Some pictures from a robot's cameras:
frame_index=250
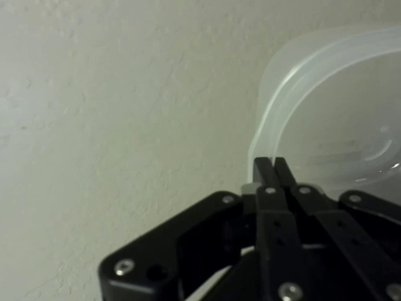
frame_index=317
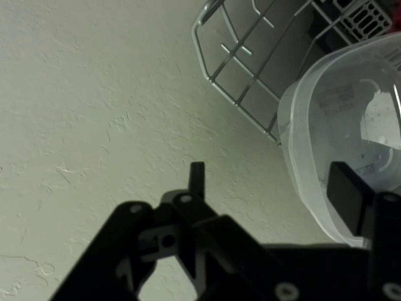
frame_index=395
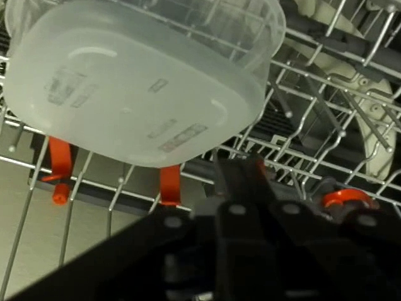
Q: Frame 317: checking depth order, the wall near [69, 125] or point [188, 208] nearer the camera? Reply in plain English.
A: Pretty sure it's point [188, 208].
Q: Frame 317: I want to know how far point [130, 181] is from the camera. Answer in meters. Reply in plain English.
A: I'd estimate 0.343 metres.
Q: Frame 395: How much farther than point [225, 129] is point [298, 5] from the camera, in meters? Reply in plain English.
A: The gap is 0.111 metres.
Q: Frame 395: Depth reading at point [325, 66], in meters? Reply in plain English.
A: Point [325, 66] sits about 0.402 metres away.
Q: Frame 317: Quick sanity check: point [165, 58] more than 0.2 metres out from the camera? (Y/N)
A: Y
